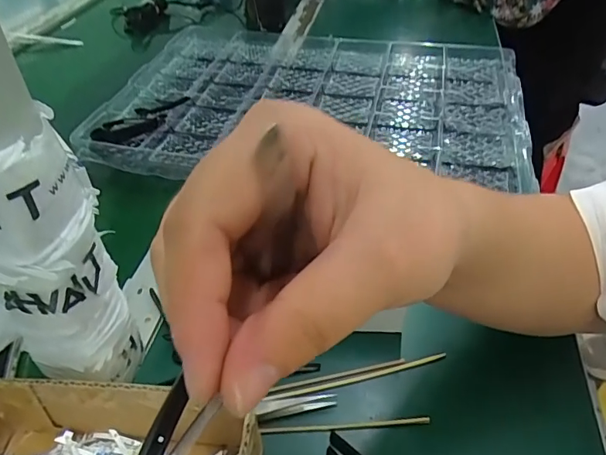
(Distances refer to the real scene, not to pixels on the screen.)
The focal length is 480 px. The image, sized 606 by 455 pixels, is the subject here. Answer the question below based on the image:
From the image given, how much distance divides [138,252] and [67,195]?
35.4 cm

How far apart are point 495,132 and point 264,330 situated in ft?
1.48

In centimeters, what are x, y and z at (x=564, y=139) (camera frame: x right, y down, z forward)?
(60.4, -20.2, 110.8)

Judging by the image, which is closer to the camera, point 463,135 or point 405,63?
point 463,135

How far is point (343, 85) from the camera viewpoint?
586mm

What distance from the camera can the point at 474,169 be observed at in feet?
1.46

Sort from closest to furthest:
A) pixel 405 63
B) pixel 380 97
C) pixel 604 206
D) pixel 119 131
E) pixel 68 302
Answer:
pixel 68 302, pixel 604 206, pixel 119 131, pixel 380 97, pixel 405 63

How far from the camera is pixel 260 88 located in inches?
22.72

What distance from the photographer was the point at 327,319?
119 millimetres

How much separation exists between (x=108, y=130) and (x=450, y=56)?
0.42 meters

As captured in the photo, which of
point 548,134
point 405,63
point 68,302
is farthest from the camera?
point 548,134

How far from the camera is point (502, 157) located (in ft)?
1.51

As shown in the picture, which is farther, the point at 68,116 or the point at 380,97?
the point at 68,116

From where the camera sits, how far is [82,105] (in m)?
0.84

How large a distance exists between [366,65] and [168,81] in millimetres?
254

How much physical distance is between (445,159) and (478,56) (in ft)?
0.77

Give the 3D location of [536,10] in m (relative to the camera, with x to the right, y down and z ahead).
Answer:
(0.379, -0.352, 0.779)

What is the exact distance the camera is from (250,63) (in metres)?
0.63

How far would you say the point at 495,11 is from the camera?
0.82 metres

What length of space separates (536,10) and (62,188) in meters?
0.81

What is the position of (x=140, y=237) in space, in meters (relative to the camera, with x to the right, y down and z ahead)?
(-0.188, 0.012, 0.555)

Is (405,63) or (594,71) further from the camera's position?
(594,71)

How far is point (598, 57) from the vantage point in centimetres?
98.2
